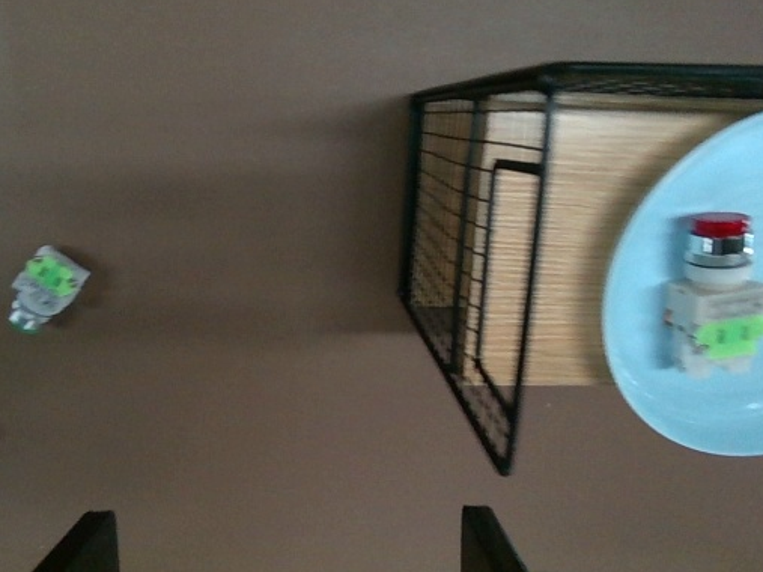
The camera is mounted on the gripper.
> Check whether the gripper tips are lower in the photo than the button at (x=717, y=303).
Yes.
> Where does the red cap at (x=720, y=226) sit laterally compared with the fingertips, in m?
Approximately 0.206 metres to the right.
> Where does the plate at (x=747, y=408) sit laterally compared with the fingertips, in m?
Approximately 0.253 metres to the right.
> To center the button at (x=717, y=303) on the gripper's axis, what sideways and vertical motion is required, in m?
It's 0.209 metres to the right and 0.050 metres up in the gripper's frame.
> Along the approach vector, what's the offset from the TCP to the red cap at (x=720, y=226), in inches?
The red cap at (x=720, y=226): 5.3 inches.
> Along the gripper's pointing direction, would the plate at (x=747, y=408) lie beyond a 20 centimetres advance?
No
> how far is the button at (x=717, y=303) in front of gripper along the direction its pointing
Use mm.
Still 138 millimetres.
